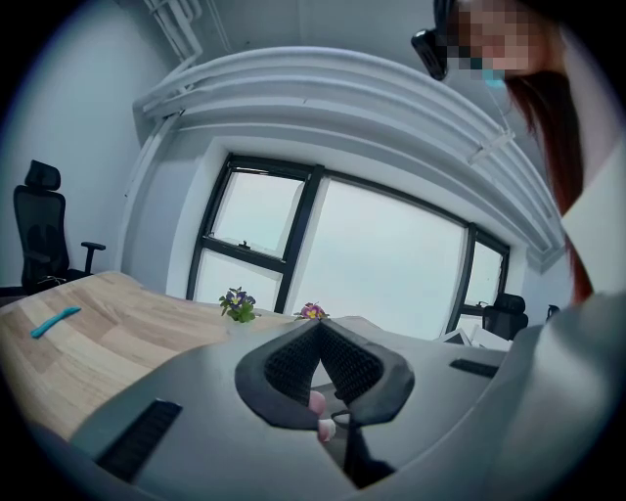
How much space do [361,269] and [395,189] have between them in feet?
2.491

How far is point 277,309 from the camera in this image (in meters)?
1.095

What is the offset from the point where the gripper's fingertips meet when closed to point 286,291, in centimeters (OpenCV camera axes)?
(-23.3, 26.6, 99.1)

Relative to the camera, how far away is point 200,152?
93.8 cm

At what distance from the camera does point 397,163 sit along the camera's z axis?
0.868m

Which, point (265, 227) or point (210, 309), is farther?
point (265, 227)

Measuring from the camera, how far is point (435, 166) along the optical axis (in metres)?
0.855

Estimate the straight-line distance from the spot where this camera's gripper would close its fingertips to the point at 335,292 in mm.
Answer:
1123

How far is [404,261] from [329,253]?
661 millimetres

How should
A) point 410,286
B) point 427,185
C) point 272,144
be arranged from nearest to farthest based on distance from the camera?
point 427,185 < point 272,144 < point 410,286

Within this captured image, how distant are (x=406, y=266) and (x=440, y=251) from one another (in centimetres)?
40.9

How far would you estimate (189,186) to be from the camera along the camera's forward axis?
3.003 feet

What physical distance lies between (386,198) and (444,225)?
2.159ft

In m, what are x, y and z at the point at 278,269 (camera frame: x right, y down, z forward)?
(-0.293, 0.157, 1.141)

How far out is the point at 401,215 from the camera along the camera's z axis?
46.39 inches

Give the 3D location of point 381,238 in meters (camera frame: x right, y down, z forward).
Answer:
(0.561, -0.097, 1.180)

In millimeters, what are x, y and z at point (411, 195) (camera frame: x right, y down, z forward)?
(847, -483, 1128)

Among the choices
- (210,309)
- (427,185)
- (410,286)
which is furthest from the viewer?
(410,286)

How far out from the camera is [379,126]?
80.3 centimetres

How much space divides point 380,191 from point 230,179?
4.619 ft

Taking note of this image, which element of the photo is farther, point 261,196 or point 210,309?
point 261,196

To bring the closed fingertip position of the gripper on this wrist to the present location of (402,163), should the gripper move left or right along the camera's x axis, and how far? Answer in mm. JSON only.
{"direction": "right", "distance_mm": 606}

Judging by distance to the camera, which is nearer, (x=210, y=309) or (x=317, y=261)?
(x=210, y=309)

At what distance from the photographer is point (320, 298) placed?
118.5cm

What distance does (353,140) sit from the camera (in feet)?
2.931

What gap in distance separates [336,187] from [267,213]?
2.111 feet

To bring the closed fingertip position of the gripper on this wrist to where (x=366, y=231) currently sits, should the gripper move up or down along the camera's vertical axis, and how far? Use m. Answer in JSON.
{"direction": "up", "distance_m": 0.207}
